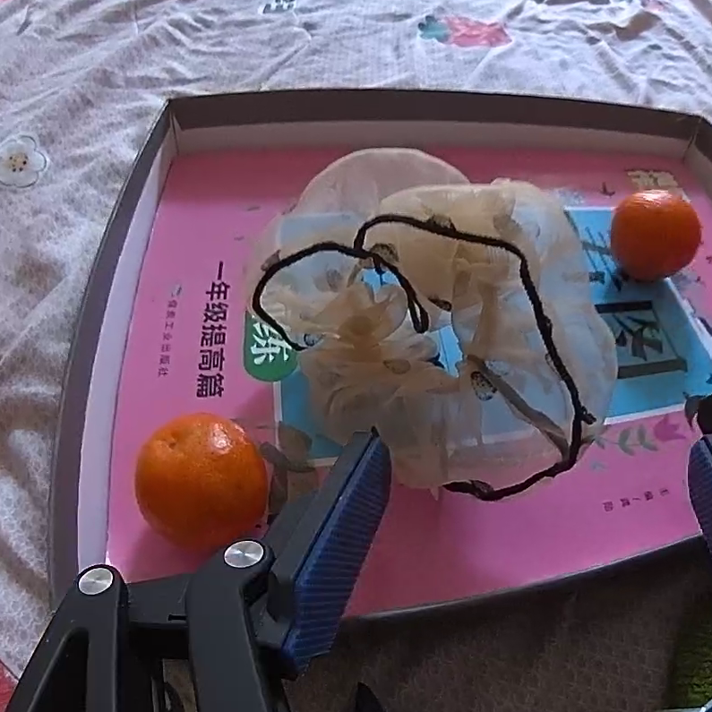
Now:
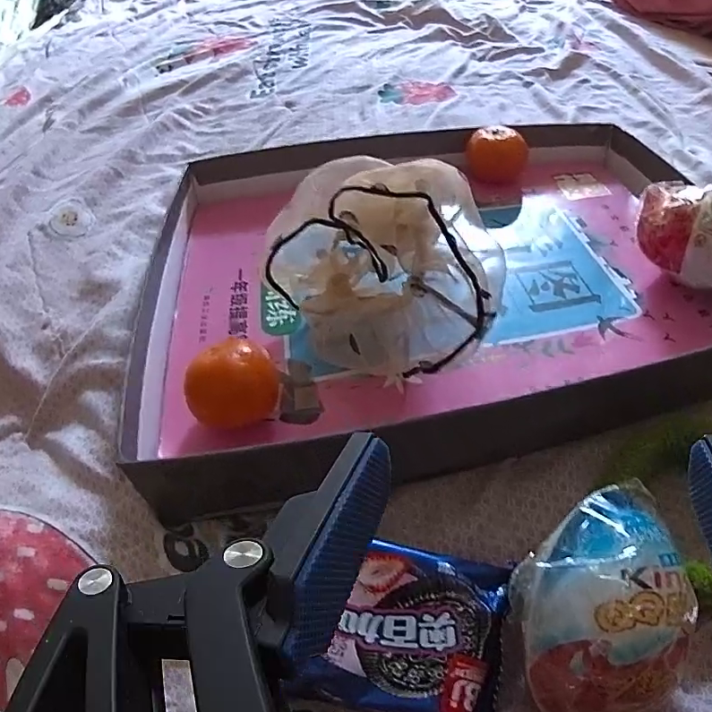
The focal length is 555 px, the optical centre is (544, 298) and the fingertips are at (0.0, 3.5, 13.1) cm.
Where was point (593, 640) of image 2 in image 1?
out of view
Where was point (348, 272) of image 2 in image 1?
[373, 319]
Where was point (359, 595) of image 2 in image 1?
out of view
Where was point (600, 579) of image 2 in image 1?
out of view
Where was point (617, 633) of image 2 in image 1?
out of view
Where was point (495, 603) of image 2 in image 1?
out of view
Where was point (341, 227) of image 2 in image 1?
[370, 258]
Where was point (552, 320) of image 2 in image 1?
[630, 394]
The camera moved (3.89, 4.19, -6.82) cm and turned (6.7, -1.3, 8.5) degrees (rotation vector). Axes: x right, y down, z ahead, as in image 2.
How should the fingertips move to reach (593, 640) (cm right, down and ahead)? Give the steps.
Match in image 1: out of view, so can't triangulate
Estimated depth ≈ 11.9 cm
Right of the camera ≈ 1.2 cm
Down from the camera ≈ 8.5 cm
Offset = (right, down, depth) − fingertips = (1.2, 8.5, 11.9) − (0.0, 3.5, 13.1) = (1.2, 5.0, -1.2) cm
Between the fingers? no
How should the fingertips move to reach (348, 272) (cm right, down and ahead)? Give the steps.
Match in image 1: (373, 319)
Lens distortion: small
Without the rotation = (373, 319) rotated by (-6.7, 1.3, -8.5) degrees = (394, 408)
Parallax in y = 408 − 272 = 136 px
Pixels from centre = 408 − 298 = 110 px
Depth = (focal length × move down − pixels from centre × move ahead) ÷ parallax = (555 × 4.19 − 110 × (-6.82)) ÷ 136 = (2325.45 − (-750.2)) ÷ 136 = 3075.65 ÷ 136 = 22.6 cm
Right of the camera ≈ -8.4 cm
Down from the camera ≈ -1.1 cm
Offset = (right, down, depth) − fingertips = (-8.4, -1.1, 22.6) − (0.0, 3.5, 13.1) = (-8.4, -4.6, 9.5) cm
Between the fingers? no
